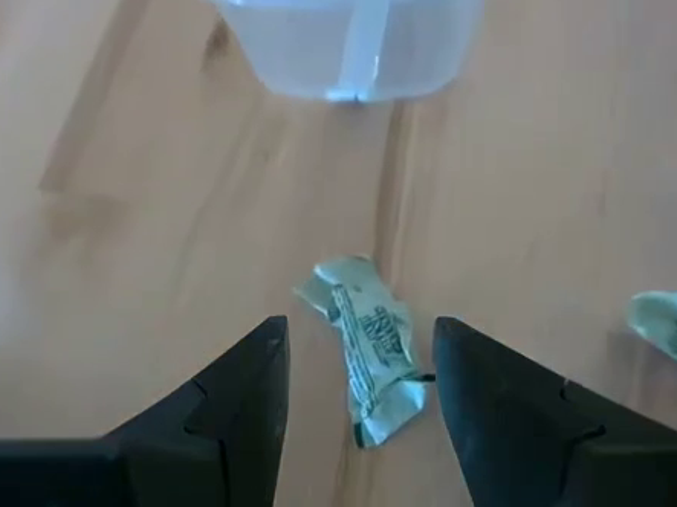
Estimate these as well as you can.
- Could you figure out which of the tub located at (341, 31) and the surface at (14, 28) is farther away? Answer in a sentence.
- Checking the tub located at (341, 31) against the surface at (14, 28), the farther from the camera turns out to be the surface at (14, 28).
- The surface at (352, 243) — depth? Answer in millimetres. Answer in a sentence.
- The range from the camera to the surface at (352, 243) is 143mm.
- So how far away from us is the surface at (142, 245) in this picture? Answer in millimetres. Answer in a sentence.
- The camera is separated from the surface at (142, 245) by 151mm.
